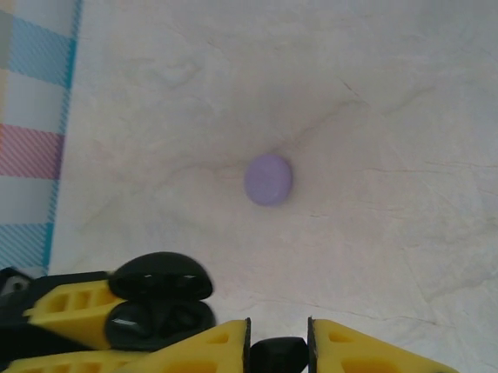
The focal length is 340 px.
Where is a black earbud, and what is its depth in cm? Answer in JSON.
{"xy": [278, 365], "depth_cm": 8.6}
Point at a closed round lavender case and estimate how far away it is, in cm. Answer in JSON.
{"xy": [267, 179], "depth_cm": 31.5}
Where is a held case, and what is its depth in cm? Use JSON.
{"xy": [160, 300], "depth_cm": 15.5}
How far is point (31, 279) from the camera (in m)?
0.197
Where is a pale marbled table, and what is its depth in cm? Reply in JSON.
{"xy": [417, 156], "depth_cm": 25.9}
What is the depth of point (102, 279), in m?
0.173
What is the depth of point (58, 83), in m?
0.620
